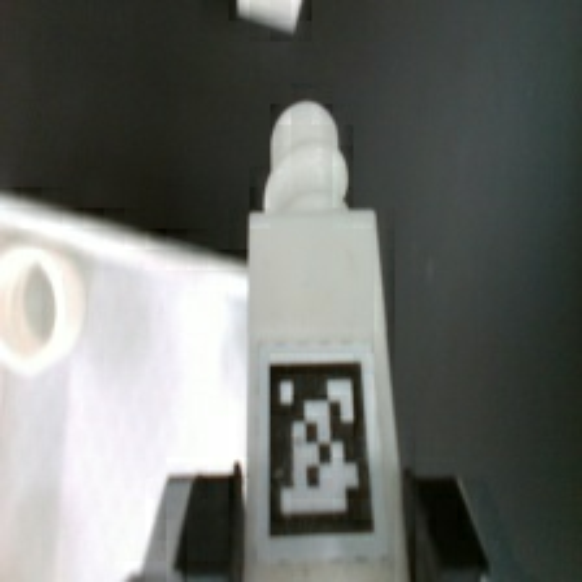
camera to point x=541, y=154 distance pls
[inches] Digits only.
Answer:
9.2
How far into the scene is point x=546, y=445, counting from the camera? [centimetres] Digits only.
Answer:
24.4
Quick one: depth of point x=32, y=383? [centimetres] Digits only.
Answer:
20.6
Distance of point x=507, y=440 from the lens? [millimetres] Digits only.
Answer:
241
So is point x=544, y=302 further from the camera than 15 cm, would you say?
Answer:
yes
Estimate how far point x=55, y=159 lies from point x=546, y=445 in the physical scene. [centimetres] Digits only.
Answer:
28.4
